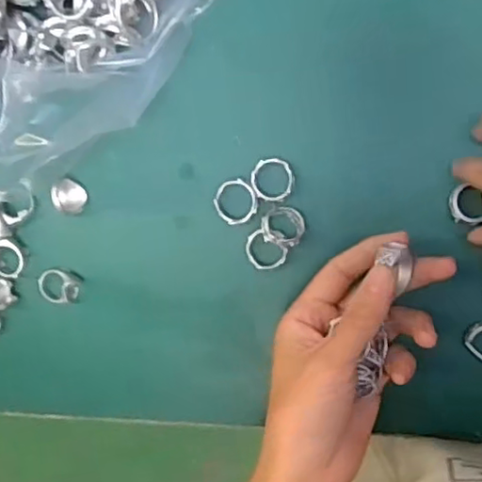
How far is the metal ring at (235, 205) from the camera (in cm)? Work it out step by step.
Edge pixels: (236, 178), (236, 226)
Actual span ~ 2.7 cm
Span in pixels = 226 - 178 = 48 px
Focal length ~ 620 px
Distance from the camera = focal length * actual span / span in pixels = 620 * 2.7 / 48 = 34.9 cm
